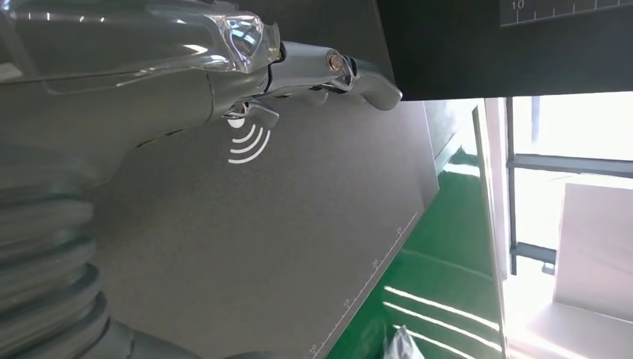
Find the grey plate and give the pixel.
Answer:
(262, 247)

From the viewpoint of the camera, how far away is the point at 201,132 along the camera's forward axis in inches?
7.09
